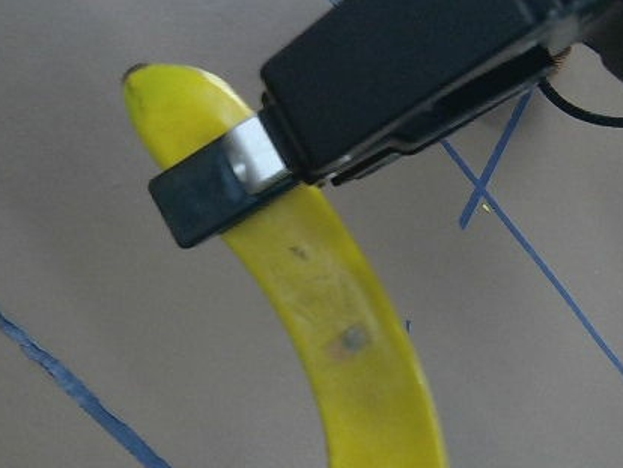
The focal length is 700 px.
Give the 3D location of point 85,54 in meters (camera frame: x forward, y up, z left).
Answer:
(0.430, 0.112, 0.141)

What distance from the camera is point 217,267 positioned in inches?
17.53

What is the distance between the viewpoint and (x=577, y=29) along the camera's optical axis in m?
0.158

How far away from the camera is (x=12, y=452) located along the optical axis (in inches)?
13.10

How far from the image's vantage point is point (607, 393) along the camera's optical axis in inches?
27.20

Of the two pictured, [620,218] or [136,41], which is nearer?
[136,41]

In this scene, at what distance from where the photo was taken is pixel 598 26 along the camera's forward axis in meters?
0.168

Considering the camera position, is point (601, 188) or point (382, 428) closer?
point (382, 428)

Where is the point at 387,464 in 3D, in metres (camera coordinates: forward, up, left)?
(0.183, -0.060, -0.020)

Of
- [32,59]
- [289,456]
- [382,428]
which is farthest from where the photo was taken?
[289,456]

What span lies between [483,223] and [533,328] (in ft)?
0.345

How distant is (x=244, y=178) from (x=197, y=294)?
0.895 ft

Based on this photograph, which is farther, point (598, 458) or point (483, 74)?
point (598, 458)

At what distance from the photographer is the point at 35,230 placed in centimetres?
37.5

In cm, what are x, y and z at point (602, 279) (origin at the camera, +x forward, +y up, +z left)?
(75.2, -4.7, -30.4)

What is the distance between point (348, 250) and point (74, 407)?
0.236 m

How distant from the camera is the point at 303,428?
449 mm

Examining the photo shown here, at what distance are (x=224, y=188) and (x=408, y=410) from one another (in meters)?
0.075

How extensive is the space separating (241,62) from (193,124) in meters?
0.343

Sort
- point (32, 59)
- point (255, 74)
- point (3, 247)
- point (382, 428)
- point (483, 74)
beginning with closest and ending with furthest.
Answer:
point (483, 74) < point (382, 428) < point (3, 247) < point (32, 59) < point (255, 74)

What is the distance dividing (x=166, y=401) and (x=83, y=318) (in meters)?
0.067

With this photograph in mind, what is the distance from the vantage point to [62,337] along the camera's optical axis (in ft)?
1.202

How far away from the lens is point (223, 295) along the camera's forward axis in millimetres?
441
